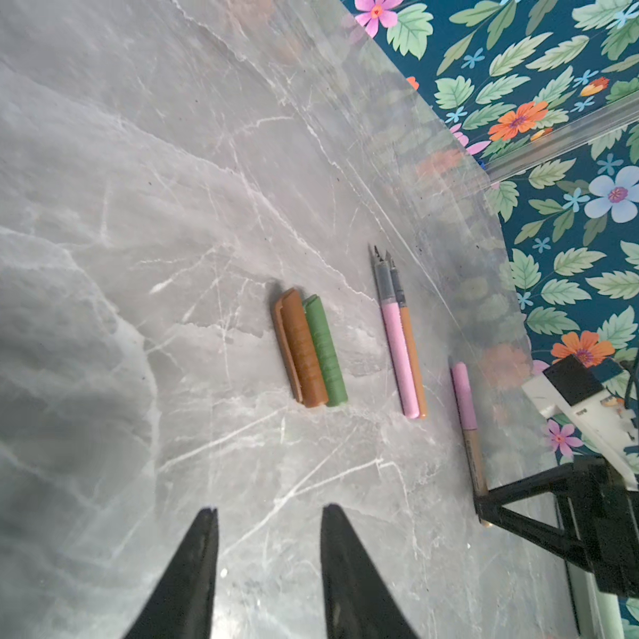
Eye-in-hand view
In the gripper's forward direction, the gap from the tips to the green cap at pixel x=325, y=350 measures 10.5 cm.
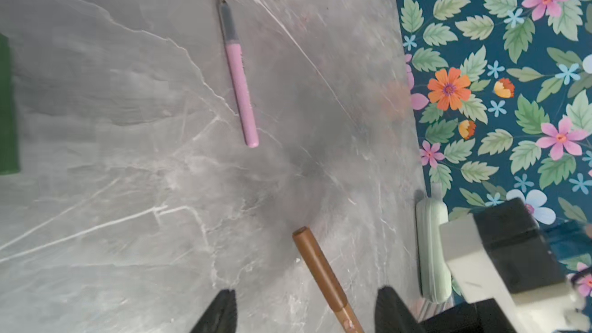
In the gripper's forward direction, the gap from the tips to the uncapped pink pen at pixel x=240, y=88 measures 17.5 cm.
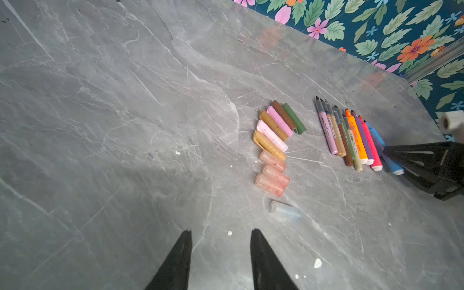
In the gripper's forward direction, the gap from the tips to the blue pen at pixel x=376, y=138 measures 25.5 cm.
